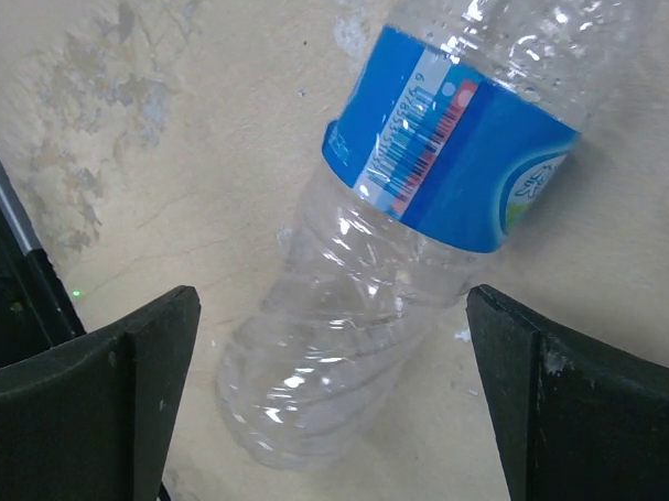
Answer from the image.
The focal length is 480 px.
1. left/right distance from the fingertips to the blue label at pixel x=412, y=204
Right: 0.8 inches
